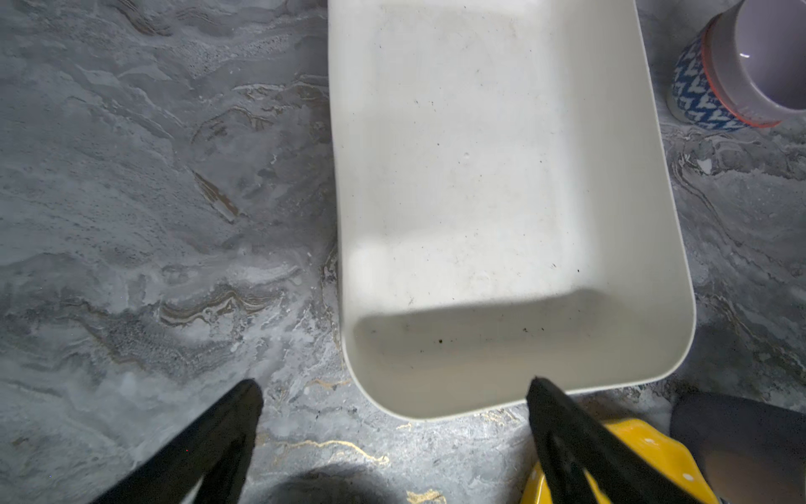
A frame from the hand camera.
sideways offset of the cream plastic bin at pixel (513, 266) from fingertips	right 11.3cm
gripper advance needed to reach the cream plastic bin	16.5cm
